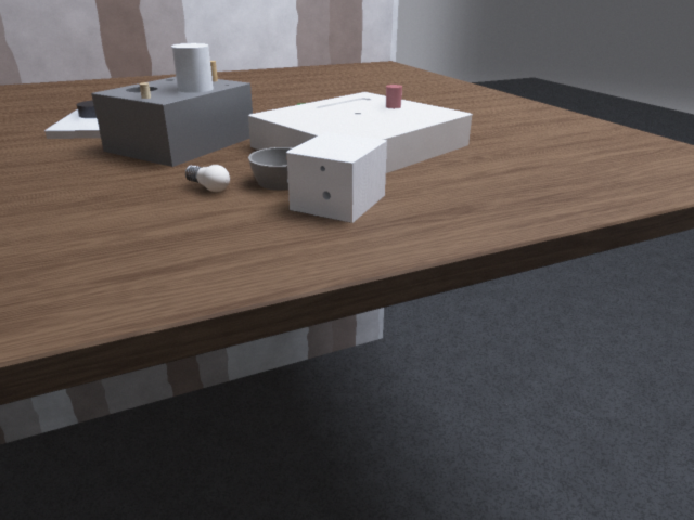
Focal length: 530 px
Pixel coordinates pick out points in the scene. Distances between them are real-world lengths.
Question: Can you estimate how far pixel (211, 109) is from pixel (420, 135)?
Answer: 25.6 centimeters

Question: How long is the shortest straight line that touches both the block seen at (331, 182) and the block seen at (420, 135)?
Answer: 1.6 centimeters

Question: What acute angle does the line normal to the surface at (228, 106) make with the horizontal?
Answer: 0°

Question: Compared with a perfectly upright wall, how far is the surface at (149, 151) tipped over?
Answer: 0°

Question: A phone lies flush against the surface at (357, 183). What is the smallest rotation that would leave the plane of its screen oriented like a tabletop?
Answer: 90°

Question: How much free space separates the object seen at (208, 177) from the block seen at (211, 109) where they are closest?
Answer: 6.8 centimeters

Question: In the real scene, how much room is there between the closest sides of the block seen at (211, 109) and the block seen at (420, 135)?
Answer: 2.7 centimeters

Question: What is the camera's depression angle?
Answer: 28°

